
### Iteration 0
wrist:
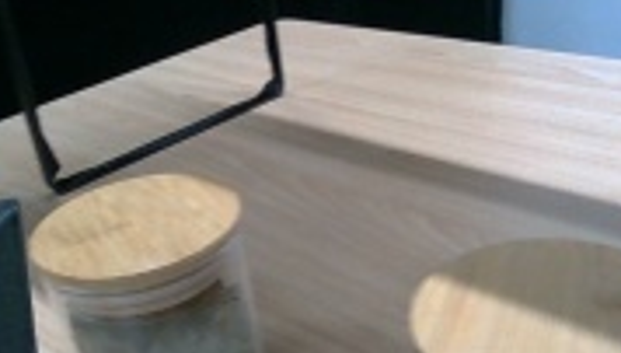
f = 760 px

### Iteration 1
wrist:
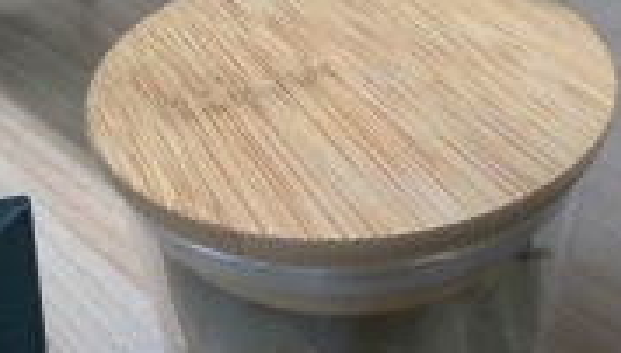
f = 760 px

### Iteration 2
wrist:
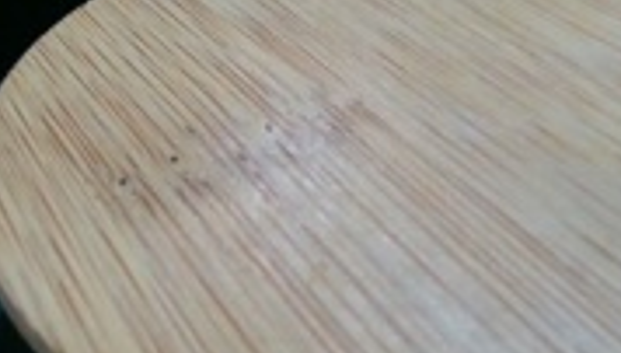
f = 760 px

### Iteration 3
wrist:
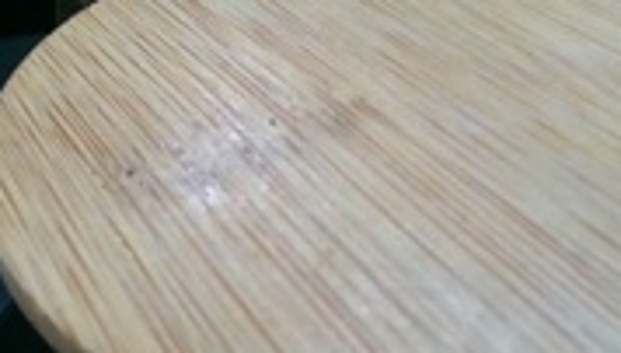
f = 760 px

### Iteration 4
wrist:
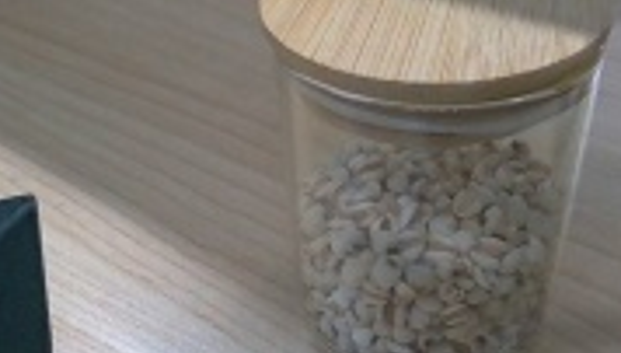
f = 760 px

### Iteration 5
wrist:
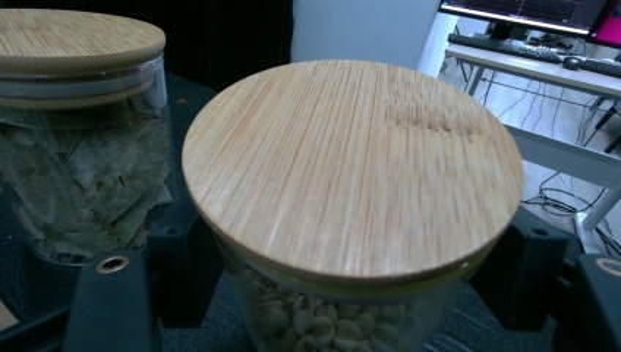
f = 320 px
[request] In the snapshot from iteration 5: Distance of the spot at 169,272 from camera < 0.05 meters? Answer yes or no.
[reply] no
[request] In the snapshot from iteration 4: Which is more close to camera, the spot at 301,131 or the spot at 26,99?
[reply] spot at 301,131
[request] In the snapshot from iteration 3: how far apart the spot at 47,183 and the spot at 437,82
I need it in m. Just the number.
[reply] 0.041
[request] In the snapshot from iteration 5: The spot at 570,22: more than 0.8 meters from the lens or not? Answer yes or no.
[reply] yes
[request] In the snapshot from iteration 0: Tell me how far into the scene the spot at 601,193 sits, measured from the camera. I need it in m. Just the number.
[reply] 0.388
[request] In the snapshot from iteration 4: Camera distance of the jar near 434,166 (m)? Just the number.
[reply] 0.136
